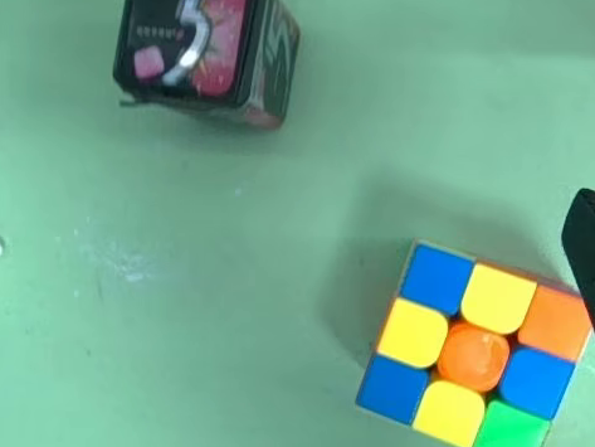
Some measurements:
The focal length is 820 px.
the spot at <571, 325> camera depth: 25.0 cm
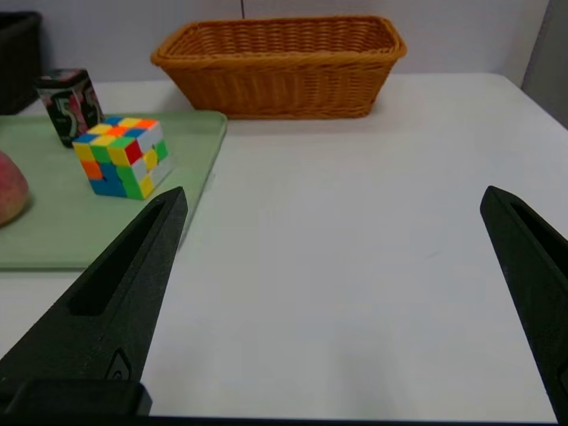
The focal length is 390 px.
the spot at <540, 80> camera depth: 61.8 cm
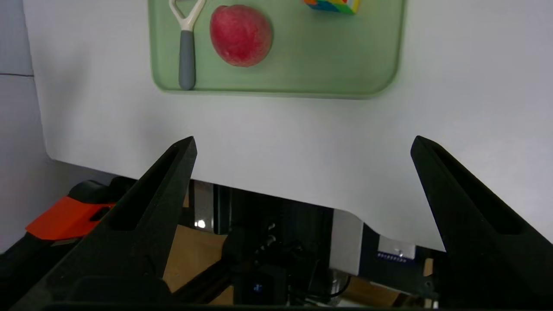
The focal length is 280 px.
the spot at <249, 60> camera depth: 33.6 cm
